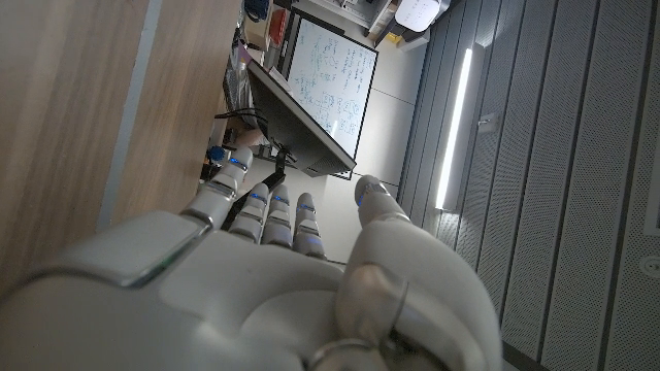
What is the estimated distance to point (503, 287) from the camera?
1301mm

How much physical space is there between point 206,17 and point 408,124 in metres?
2.448

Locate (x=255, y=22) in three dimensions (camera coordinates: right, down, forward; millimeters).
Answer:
(-293, -650, 951)

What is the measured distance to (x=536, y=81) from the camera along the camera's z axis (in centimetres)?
136.7

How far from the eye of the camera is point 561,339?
103.1 cm

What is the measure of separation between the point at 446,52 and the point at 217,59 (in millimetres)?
2510

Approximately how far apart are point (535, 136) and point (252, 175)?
2.005 m

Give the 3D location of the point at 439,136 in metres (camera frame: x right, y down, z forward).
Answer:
(1.026, -0.453, 2.051)

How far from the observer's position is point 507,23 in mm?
1641

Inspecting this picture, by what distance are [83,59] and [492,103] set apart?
81.01 inches

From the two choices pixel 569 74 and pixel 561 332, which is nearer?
pixel 561 332

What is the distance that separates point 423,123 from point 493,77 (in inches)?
27.60

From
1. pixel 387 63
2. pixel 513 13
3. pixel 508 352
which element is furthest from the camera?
pixel 387 63

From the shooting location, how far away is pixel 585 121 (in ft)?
3.664

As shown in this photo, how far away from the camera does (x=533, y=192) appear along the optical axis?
1.265 metres

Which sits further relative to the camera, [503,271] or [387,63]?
[387,63]

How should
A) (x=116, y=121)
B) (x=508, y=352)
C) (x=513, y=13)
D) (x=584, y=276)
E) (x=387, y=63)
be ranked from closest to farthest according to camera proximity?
(x=116, y=121) → (x=584, y=276) → (x=508, y=352) → (x=513, y=13) → (x=387, y=63)

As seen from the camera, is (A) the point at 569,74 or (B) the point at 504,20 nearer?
(A) the point at 569,74

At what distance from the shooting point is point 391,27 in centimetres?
212.9

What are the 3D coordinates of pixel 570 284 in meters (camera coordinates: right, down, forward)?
(1.115, 0.395, 1.039)

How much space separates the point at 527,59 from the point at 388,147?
1.203m

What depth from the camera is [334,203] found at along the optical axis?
7.425 ft

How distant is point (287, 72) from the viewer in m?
1.952
